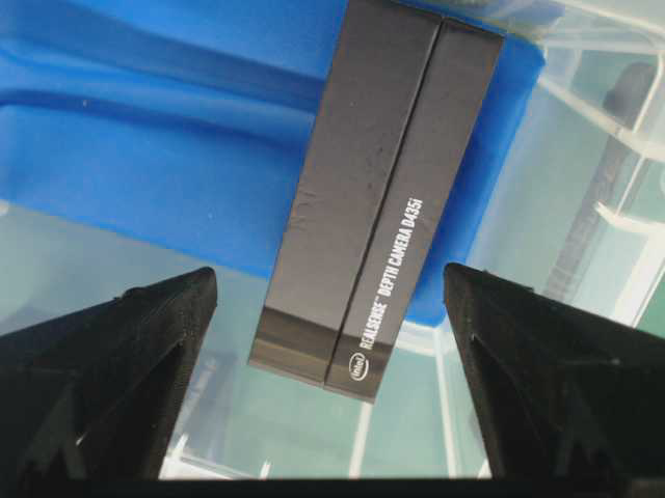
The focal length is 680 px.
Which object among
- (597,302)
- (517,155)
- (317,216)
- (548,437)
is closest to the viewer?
(548,437)

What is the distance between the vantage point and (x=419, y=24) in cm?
21.9

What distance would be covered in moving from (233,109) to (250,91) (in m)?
0.012

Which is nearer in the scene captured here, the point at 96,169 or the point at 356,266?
the point at 356,266

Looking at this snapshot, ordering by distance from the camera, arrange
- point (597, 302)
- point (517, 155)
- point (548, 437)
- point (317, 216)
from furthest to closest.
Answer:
1. point (517, 155)
2. point (317, 216)
3. point (597, 302)
4. point (548, 437)

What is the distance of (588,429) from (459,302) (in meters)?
0.062

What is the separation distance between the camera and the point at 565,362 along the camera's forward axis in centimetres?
9.5

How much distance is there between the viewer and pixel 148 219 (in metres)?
0.345

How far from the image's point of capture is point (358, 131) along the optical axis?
23.2 cm

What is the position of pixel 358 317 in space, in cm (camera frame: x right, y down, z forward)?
(1.1, 2.3, 25.3)

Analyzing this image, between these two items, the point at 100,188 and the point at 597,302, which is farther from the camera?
the point at 100,188

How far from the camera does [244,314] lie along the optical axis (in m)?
0.385

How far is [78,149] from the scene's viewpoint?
337mm

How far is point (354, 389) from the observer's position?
10.34 inches

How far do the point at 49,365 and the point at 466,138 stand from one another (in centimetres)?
16.9

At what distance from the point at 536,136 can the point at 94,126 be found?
0.209 metres

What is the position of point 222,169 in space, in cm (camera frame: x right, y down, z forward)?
(-5.2, -4.3, 33.2)

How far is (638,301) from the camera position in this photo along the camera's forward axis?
0.191 m

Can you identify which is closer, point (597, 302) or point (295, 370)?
point (597, 302)

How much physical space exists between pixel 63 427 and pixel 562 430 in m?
0.071

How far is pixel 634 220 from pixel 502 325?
0.275ft

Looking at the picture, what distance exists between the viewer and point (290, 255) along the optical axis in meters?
0.249

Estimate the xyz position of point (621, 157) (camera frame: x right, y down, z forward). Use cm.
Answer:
(8.3, -2.9, 19.2)
